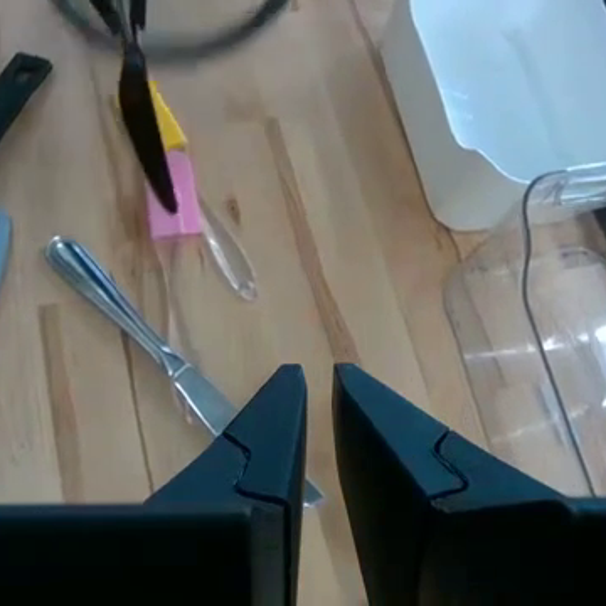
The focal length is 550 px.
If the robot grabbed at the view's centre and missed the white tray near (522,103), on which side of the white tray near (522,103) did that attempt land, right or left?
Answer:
left
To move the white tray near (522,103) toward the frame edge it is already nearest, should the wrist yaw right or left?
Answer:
left
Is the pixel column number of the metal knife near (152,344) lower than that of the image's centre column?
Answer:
yes
